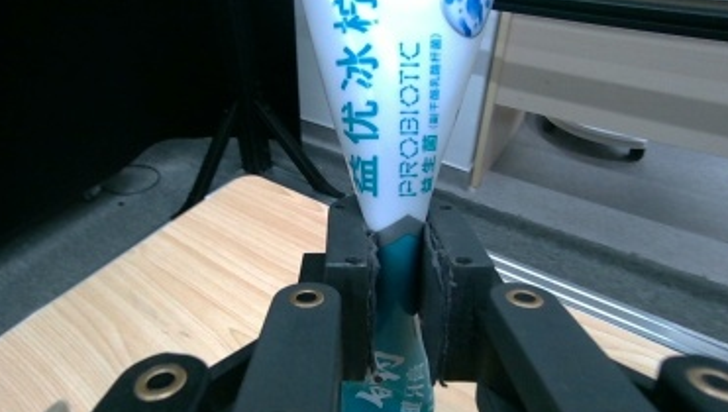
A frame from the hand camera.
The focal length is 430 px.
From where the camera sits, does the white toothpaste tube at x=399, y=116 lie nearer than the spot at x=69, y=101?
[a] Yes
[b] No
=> a
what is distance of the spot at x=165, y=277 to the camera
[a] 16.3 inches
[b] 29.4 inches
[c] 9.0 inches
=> a
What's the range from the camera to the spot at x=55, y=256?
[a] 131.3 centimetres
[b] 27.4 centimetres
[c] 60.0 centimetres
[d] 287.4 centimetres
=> a
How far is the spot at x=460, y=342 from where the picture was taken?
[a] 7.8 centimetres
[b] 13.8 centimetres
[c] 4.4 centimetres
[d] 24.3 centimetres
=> a
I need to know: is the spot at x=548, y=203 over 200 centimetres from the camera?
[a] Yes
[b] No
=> b
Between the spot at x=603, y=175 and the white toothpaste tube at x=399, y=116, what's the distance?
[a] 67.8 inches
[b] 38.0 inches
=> a
